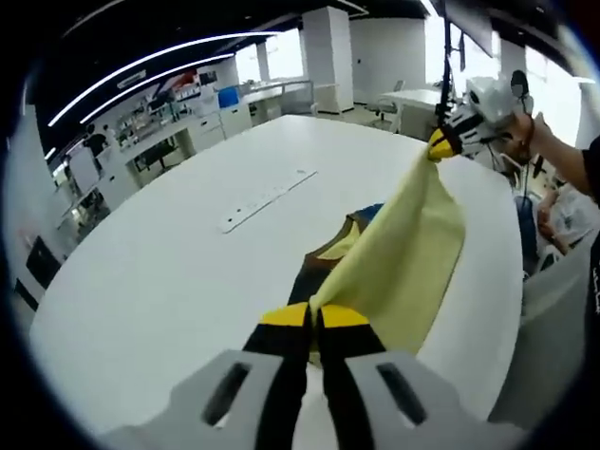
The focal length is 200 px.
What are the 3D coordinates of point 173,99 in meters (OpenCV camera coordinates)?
(-3.679, -3.513, 3.993)

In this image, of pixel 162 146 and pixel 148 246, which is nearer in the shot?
pixel 148 246

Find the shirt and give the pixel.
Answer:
(403,253)

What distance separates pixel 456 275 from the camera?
0.249 meters

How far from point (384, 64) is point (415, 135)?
293.6cm

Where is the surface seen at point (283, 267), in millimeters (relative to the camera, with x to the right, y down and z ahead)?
(-27, 68, 320)

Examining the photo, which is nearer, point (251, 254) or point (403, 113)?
point (251, 254)

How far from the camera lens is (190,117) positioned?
7.392 feet

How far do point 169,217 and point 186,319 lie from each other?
32.3cm

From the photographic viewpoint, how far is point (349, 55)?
3136mm

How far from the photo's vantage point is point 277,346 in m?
0.072

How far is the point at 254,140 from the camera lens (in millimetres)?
804

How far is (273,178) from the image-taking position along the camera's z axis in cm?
52.6

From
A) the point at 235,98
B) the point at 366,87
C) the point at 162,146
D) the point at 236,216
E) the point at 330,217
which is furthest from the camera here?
the point at 366,87

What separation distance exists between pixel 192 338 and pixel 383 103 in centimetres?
347.4

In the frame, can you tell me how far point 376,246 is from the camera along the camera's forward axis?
0.153 meters

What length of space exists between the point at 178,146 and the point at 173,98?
3541 mm

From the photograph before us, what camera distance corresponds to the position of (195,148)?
188.9cm

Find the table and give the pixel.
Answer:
(140, 281)
